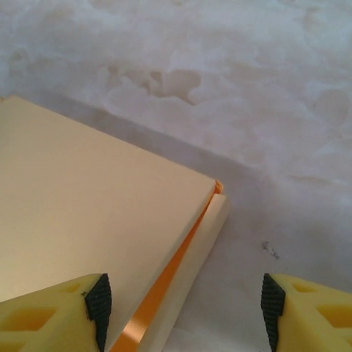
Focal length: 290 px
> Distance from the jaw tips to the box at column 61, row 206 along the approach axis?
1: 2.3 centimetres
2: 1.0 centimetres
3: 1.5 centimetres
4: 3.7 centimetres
4
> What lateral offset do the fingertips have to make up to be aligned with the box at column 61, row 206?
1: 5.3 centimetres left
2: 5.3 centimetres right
1
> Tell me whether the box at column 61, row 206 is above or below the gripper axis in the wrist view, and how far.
0.9 centimetres up.
